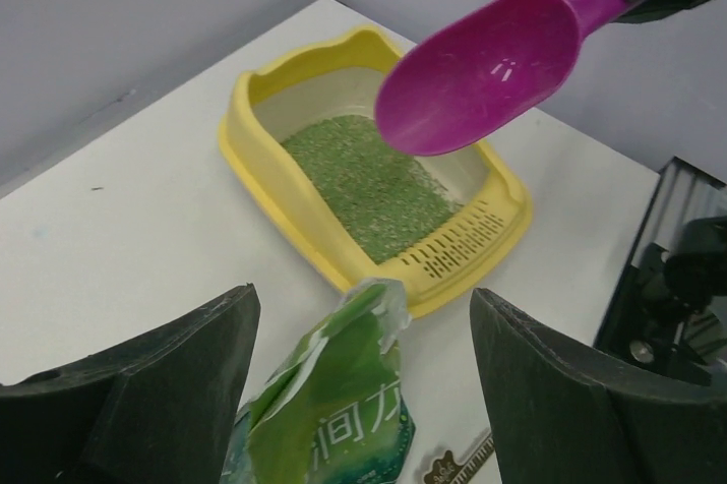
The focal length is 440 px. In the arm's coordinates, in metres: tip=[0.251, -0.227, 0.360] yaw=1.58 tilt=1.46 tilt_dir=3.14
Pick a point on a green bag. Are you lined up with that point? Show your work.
Green bag: pixel (323, 432)
Going straight down, the gripper lands at: (338, 408)
Offset right in the image ≈ -0.008 m
Offset up in the image ≈ -0.014 m
Image right, in the arm's axes = (cos(yaw), sin(yaw)) = (cos(1.58), sin(1.58)) = (-0.009, 1.000)
Image up, in the arm's axes = (-sin(yaw), cos(yaw)) = (-1.000, -0.009)
Move = offset right × image right + offset up × image up = -0.008 × (-0.009, 1.000) + (-0.014) × (-1.000, -0.009) = (0.014, -0.008) m
Target = tip + move = (0.251, -0.227) + (0.014, -0.008) = (0.265, -0.235) m
Distance to move = √(0.014² + (-0.008)²) = 0.016 m
Lined up (within 0.02 m)? 0.016 < 0.02, so yes
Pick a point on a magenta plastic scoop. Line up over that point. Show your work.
Magenta plastic scoop: pixel (491, 66)
Going straight down, the gripper lands at: (338, 408)
Offset right in the image ≈ 0.063 m
Offset up in the image ≈ 0.137 m
Image right, in the arm's axes = (cos(yaw), sin(yaw)) = (cos(1.58), sin(1.58)) = (-0.009, 1.000)
Image up, in the arm's axes = (-sin(yaw), cos(yaw)) = (-1.000, -0.009)
Move = offset right × image right + offset up × image up = 0.063 × (-0.009, 1.000) + 0.137 × (-1.000, -0.009) = (-0.138, 0.062) m
Target = tip + move = (0.251, -0.227) + (-0.138, 0.062) = (0.113, -0.165) m
Distance to move = √((-0.138)² + 0.062²) = 0.151 m
Lined up to begin with (within 0.02 m)? 0.151 ≥ 0.02, so no
